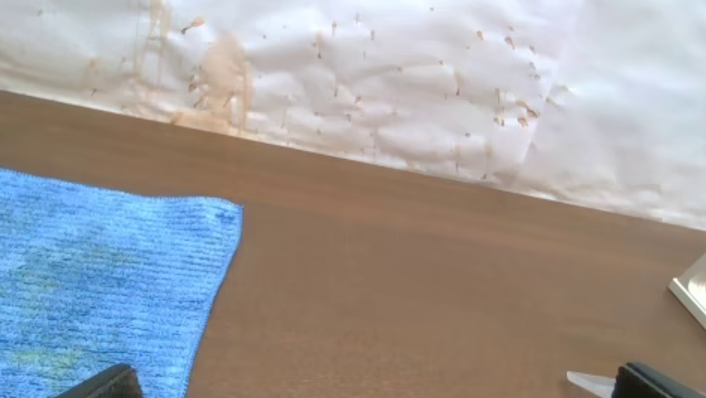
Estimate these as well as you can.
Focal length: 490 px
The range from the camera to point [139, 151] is 53 cm.
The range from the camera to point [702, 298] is 48 cm.
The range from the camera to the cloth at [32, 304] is 31 cm.
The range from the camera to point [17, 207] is 39 cm.
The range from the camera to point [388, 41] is 58 cm.
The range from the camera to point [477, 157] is 64 cm.
